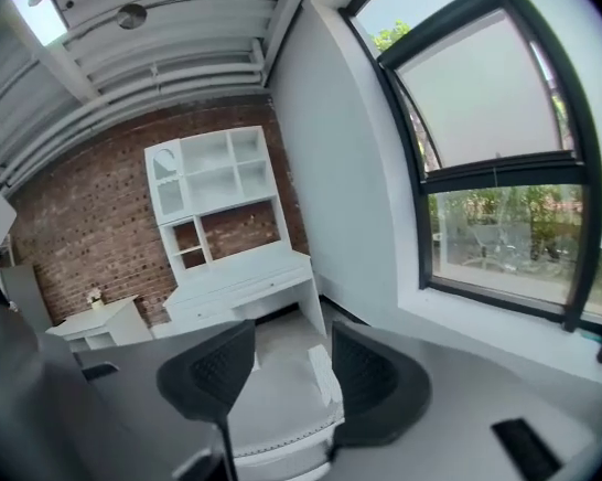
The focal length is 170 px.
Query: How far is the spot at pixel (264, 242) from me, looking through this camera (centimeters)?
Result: 164 centimeters
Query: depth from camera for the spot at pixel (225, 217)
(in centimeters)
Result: 148 centimeters
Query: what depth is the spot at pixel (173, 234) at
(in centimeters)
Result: 123 centimeters
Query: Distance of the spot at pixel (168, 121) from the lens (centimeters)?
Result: 116 centimeters
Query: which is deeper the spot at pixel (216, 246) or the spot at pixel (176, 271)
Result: the spot at pixel (216, 246)
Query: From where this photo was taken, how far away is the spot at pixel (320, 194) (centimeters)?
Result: 134 centimeters
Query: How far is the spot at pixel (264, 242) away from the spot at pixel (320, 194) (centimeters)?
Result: 72 centimeters
